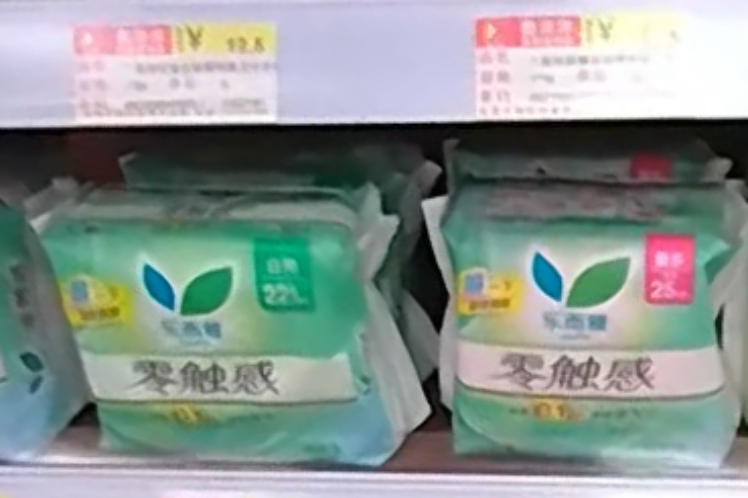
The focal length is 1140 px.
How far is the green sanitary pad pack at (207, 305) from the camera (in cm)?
42.6
